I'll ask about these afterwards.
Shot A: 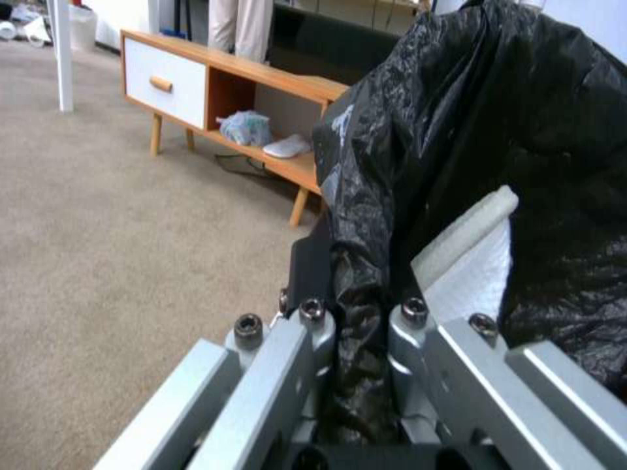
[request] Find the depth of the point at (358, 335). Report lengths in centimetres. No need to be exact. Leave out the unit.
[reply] 9
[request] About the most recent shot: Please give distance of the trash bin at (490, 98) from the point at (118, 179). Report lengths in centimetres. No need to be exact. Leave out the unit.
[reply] 129
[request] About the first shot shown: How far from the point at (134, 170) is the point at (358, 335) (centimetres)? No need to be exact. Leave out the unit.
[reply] 138
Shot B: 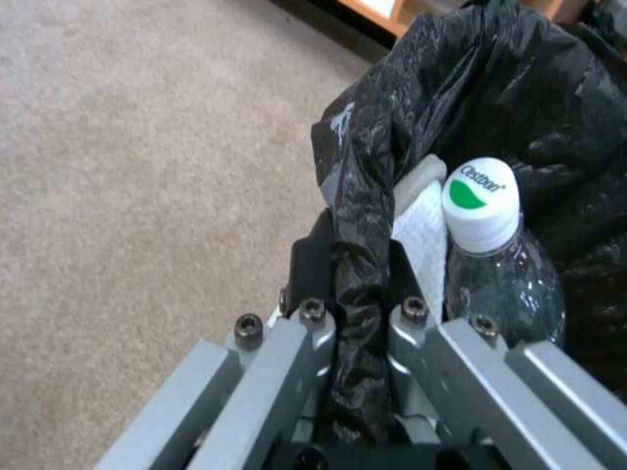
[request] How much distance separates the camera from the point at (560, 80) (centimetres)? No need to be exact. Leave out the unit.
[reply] 16
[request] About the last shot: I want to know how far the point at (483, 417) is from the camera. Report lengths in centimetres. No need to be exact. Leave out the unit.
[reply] 7
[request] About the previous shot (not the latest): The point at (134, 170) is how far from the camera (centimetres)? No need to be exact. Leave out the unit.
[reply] 125
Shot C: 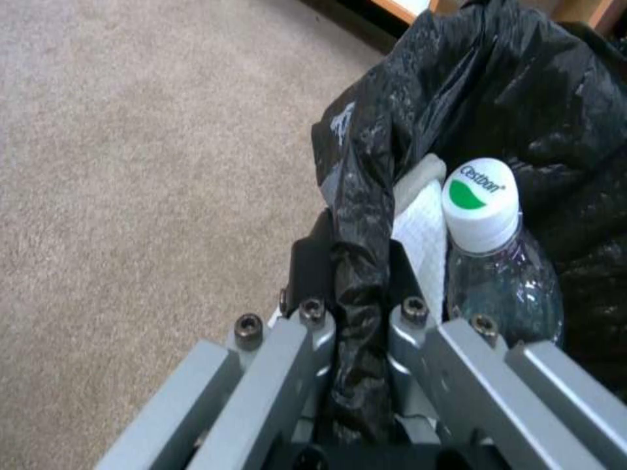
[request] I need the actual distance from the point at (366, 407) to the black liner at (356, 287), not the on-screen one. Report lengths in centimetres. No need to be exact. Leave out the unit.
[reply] 3
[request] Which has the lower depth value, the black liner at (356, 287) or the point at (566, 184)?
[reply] black liner at (356, 287)
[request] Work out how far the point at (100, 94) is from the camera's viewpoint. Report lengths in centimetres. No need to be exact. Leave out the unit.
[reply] 53
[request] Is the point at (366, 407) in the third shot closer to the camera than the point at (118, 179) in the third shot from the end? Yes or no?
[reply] Yes.
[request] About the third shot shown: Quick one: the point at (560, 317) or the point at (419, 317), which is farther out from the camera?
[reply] point at (560, 317)
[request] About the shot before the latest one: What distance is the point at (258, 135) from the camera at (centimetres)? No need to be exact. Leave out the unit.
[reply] 63
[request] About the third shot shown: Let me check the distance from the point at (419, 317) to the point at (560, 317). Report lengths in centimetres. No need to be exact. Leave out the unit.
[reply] 13
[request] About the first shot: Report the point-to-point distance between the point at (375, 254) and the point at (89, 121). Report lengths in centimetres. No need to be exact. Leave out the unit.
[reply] 189
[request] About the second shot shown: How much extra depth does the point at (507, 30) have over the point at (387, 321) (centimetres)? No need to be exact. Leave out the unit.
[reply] 4
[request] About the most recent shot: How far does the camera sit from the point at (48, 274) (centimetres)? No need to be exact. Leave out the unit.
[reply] 36
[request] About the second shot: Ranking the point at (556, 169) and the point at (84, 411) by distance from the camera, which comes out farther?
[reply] point at (84, 411)
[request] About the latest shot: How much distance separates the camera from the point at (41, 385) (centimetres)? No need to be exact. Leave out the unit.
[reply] 31
